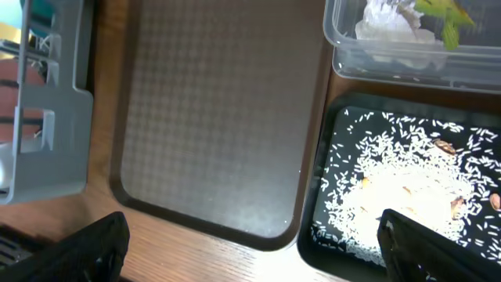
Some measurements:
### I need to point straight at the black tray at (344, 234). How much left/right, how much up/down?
10.8 cm right and 14.6 cm down

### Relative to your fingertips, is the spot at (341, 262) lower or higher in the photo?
lower

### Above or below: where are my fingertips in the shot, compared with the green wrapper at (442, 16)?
below

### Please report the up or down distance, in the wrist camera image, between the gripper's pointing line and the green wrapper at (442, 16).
7.6 cm up

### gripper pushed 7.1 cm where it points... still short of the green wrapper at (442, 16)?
yes

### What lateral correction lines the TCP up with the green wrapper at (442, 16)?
12.2 cm right

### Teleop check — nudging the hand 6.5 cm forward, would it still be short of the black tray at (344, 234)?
yes

